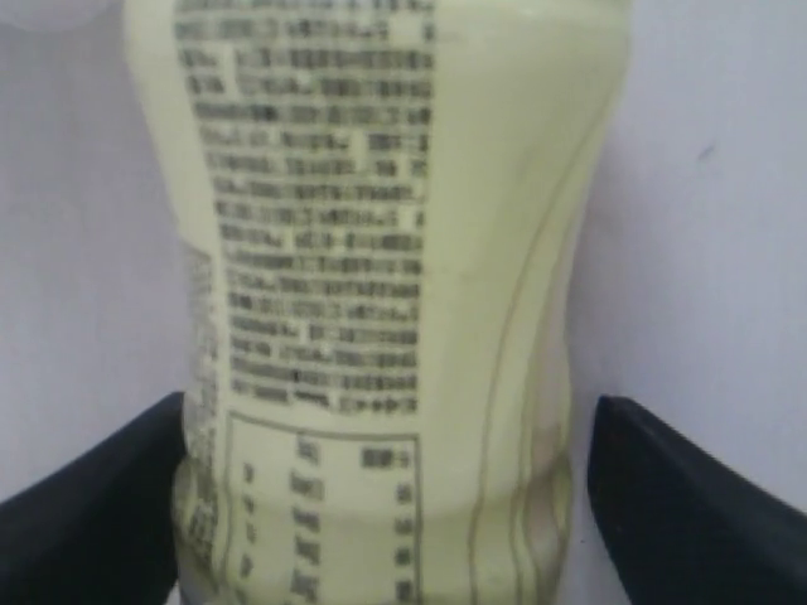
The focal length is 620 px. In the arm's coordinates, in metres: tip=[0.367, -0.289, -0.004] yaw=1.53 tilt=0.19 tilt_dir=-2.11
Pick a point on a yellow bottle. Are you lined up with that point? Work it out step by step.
Yellow bottle: at (380, 304)
Spot straight below the gripper: (422, 399)
Gap right in the image ≈ 0.004 m
Gap up in the image ≈ 0.043 m
Image right, in the arm's axes = (cos(yaw), sin(yaw)) = (cos(1.53), sin(1.53)) = (0.041, 0.999)
Image up, in the arm's axes = (-sin(yaw), cos(yaw)) = (-0.999, 0.041)
Move = gap right · image right + gap up · image up = 0.004 · (0.041, 0.999) + 0.043 · (-0.999, 0.041) = (-0.043, 0.006) m
Goal = tip + move = (0.367, -0.289) + (-0.043, 0.006) = (0.324, -0.283) m
Distance to move = √((-0.043)² + 0.006²) = 0.043 m
Lined up (within 0.02 m)? 0.043 ≥ 0.02, so no
